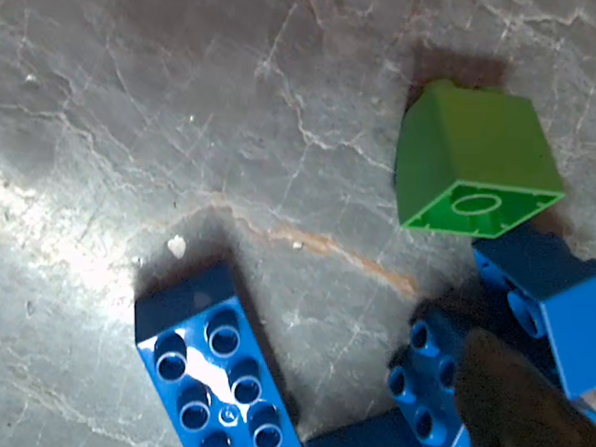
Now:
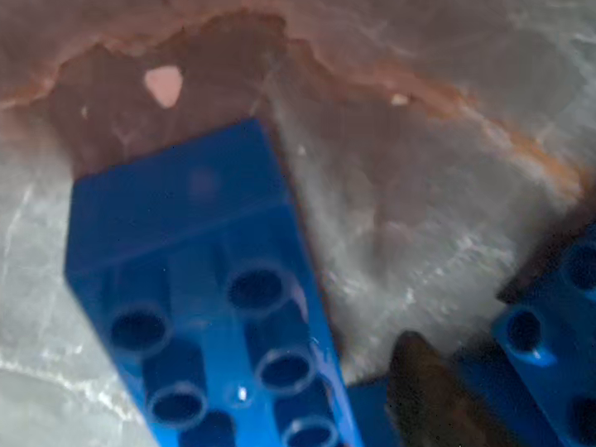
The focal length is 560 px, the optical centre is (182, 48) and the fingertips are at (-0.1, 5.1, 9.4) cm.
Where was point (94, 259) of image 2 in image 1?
[150, 334]
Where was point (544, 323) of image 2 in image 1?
[406, 375]
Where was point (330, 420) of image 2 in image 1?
[277, 425]
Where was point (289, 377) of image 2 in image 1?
[251, 395]
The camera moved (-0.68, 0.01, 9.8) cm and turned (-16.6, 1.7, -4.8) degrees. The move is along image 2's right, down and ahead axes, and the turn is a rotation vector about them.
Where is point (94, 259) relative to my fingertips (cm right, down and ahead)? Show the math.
Match in image 1: (150, 334)
Lens distortion: small, but non-square pixels can throw off triangulation
Estimated depth ≈ 7.4 cm
Right of the camera ≈ -1.2 cm
Down from the camera ≈ 2.6 cm
Offset = (right, down, depth) - fingertips = (-1.2, 2.6, 7.4) - (-0.1, 5.1, 9.4) = (-1.1, -2.5, -2.0) cm
Between the fingers? no
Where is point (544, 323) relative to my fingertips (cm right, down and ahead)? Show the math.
Match in image 1: (406, 375)
Lens distortion: small
Without the rotation = (406, 375) rotated by (16.6, -1.7, 4.8) degrees = (344, 196)
Disparity in x = 344 - 544 = -200 px
Pixels from centre = 344 - 182 = 162 px
Depth = (focal length · move right - pixels from centre · move ahead) / disparity = (560 · (-0.68) - 162 · 9.8) / (-200) = (-380.8 - 1587.6) / (-200) = -1968.4 / (-200) = 9.8 cm
Right of the camera ≈ 6.4 cm
Down from the camera ≈ 4.5 cm
Offset = (right, down, depth) - fingertips = (6.4, 4.5, 9.8) - (-0.1, 5.1, 9.4) = (6.5, -0.6, 0.4) cm
Between the fingers? no
